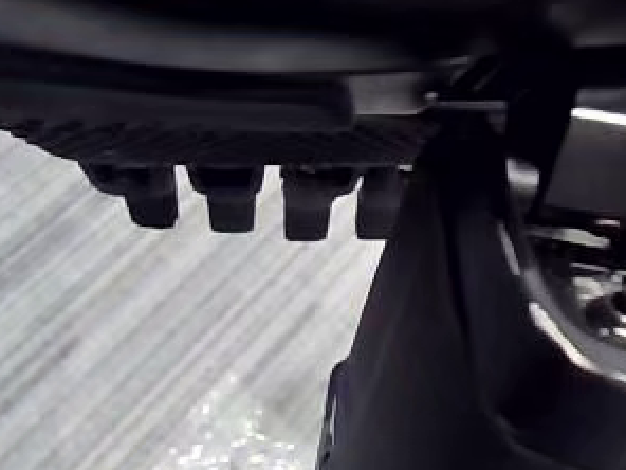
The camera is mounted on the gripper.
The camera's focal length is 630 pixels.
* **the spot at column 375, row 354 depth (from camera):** 75 millimeters.
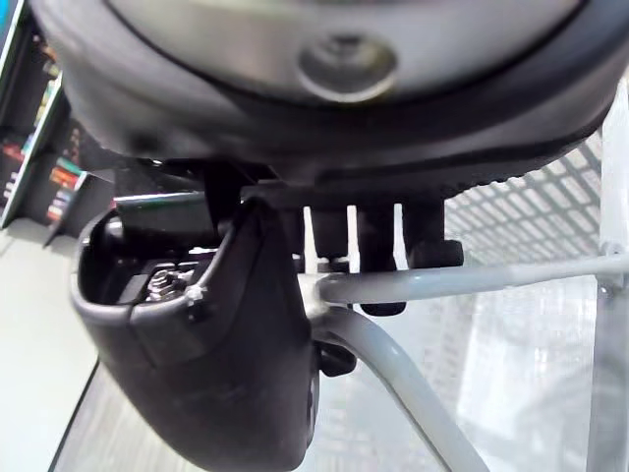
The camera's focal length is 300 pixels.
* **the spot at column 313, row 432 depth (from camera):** 97 millimeters.
